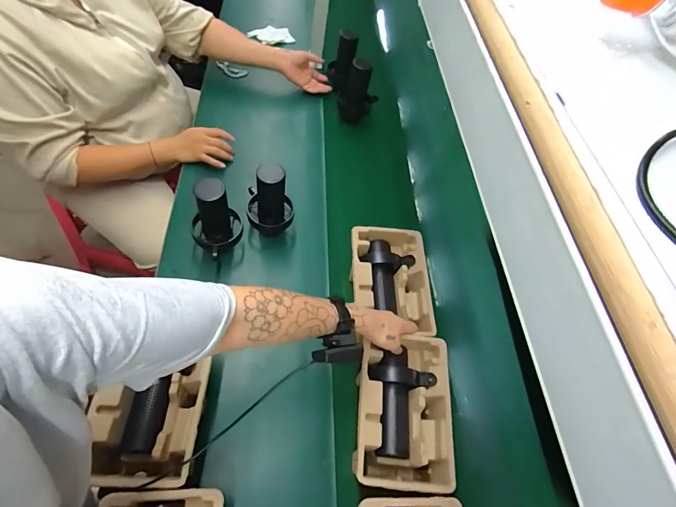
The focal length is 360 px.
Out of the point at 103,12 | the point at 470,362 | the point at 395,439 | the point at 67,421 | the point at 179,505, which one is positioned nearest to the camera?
the point at 67,421

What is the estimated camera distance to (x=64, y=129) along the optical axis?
28.61 inches

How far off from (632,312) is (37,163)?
0.948 metres

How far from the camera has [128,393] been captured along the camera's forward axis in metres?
0.516

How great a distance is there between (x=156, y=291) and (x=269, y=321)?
133 millimetres

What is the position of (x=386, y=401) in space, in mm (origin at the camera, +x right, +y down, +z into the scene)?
(78, 239, 587)

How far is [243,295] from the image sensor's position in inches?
15.60

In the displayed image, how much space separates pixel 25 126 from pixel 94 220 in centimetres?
34.4

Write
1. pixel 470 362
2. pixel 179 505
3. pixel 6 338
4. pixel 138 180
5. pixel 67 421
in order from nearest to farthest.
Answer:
pixel 6 338, pixel 67 421, pixel 179 505, pixel 138 180, pixel 470 362

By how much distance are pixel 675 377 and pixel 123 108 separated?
98.5cm

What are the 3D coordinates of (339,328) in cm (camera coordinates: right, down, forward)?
(0.2, 10.2, 49.4)

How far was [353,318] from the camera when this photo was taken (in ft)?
1.671

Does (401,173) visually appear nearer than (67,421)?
No

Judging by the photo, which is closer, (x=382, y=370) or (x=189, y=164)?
(x=382, y=370)

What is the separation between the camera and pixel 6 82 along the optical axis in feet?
2.086

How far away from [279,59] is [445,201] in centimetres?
97.3

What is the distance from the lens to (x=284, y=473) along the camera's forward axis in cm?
73.8

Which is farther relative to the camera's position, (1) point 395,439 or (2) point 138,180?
(2) point 138,180

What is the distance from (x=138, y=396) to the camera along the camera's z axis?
52.2 cm

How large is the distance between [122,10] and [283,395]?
907 millimetres

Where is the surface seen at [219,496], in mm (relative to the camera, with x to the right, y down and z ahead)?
(-152, 313, 468)

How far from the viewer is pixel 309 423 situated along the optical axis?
0.771m

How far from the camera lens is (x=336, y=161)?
1.181 m
